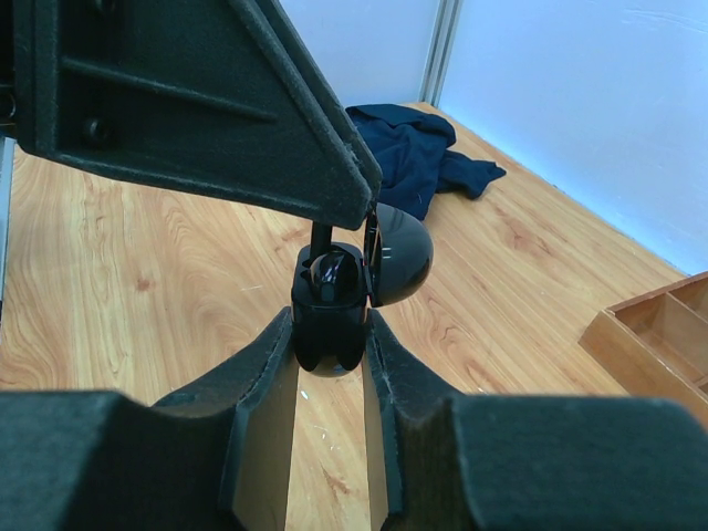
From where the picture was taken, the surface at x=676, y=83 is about 51.6 cm away.
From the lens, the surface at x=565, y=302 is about 46.4 cm away.
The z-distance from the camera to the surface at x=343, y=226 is 12.1 cm.
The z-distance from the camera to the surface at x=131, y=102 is 10.5 cm.
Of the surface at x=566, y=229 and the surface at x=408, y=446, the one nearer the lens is the surface at x=408, y=446.
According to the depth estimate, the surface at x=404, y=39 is 80.1 cm from the camera.
